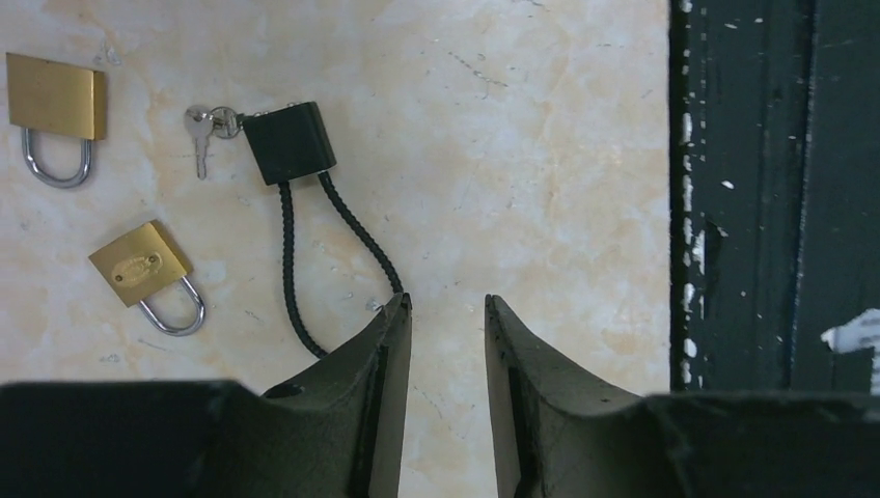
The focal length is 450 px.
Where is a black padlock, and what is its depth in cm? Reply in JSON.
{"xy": [285, 132], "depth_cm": 20.1}
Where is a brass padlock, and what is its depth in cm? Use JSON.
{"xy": [141, 261], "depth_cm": 21.7}
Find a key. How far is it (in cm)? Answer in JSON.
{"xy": [196, 116], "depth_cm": 21.3}
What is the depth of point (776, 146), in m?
0.231
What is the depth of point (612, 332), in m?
0.256
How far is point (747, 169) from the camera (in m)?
0.234
